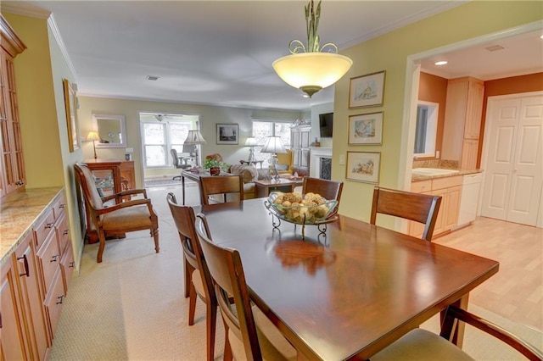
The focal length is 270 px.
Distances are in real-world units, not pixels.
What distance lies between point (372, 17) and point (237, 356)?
2.83 metres

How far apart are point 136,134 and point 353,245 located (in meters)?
6.90

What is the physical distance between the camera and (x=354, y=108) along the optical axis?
3129 mm

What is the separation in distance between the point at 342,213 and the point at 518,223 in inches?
127

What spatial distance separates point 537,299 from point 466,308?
1.77 meters

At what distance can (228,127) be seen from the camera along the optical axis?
8.24 m

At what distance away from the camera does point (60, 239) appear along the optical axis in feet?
6.87

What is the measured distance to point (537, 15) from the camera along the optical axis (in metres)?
1.81

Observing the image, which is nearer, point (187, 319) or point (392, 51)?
point (187, 319)

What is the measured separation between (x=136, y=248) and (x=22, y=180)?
1480 mm

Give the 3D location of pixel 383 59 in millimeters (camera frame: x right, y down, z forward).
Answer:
(1173, -1271, 2795)

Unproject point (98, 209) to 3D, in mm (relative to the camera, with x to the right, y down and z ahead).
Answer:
(-1861, 316, 2865)

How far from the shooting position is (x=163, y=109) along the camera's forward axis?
7.23 m

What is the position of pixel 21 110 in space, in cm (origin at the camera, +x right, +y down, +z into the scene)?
(-213, -60, 227)

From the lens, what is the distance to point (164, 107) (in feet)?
23.7

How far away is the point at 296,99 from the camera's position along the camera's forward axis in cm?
723

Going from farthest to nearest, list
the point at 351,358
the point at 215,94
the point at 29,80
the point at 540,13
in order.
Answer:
the point at 215,94 > the point at 29,80 > the point at 540,13 > the point at 351,358

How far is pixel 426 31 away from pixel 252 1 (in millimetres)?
1595

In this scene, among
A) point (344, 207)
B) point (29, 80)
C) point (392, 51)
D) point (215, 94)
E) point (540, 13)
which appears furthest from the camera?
point (215, 94)

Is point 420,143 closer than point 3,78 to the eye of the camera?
No

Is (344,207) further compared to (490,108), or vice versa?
(490,108)

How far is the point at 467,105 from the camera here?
419 cm

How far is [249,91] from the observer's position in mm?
5914
